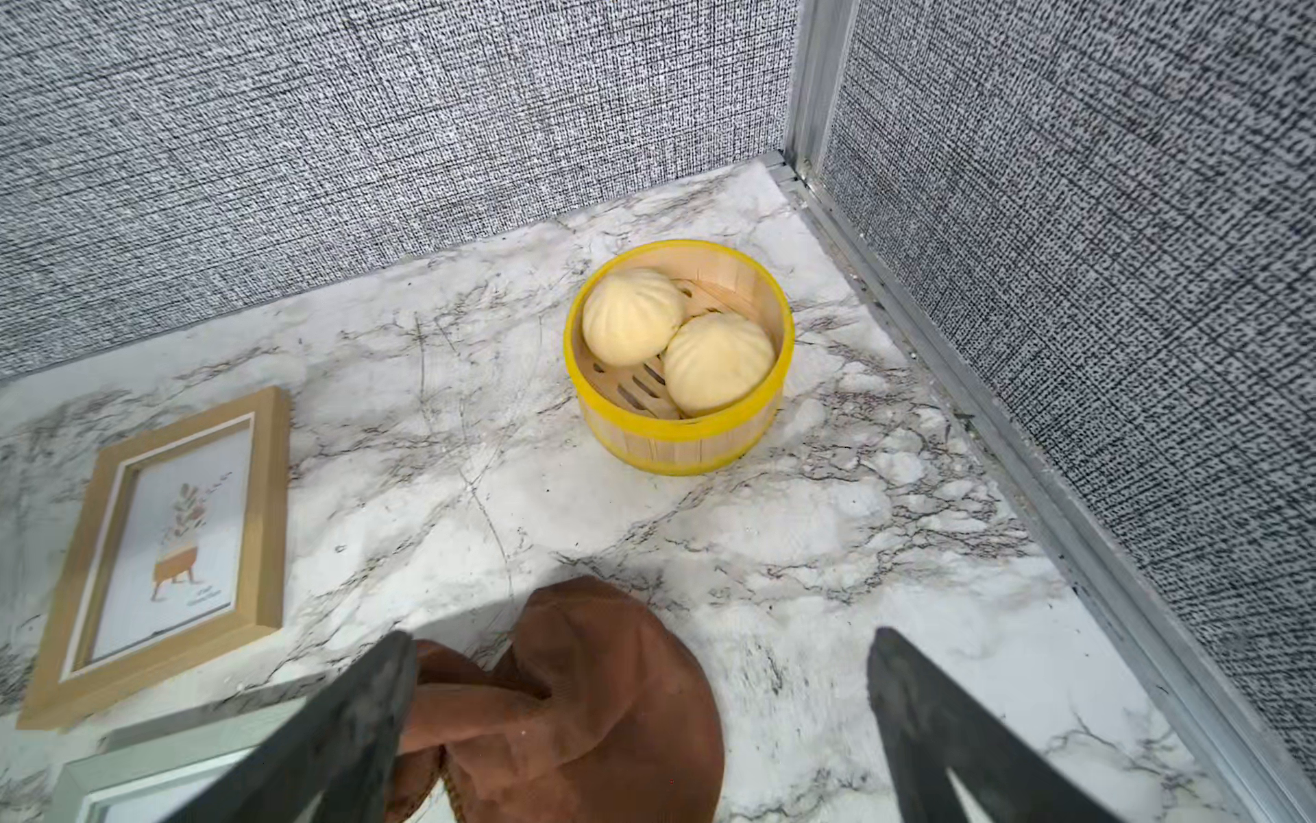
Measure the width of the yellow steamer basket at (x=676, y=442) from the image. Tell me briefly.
I'd put it at 15.6 cm.
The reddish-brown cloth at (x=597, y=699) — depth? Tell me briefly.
I'd estimate 22.8 cm.
